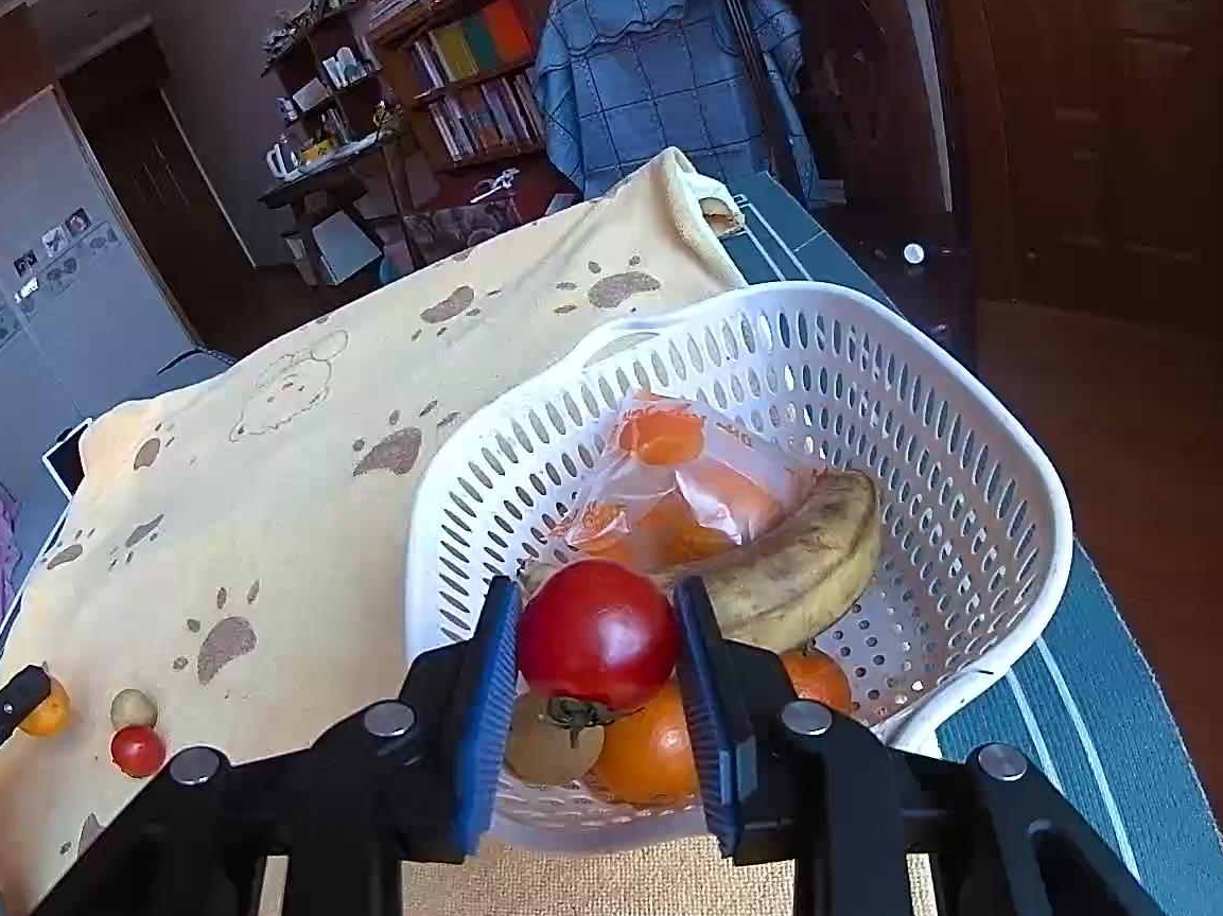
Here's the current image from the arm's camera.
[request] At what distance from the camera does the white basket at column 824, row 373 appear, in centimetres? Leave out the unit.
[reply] 22.5
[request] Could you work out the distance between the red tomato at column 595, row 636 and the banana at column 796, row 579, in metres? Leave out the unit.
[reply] 0.066
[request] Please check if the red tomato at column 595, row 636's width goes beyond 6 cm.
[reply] no
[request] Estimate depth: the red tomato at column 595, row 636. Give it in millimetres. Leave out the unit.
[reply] 105
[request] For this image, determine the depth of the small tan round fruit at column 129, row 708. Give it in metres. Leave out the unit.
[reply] 0.250
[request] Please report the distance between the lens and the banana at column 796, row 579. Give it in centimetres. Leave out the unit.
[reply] 14.9
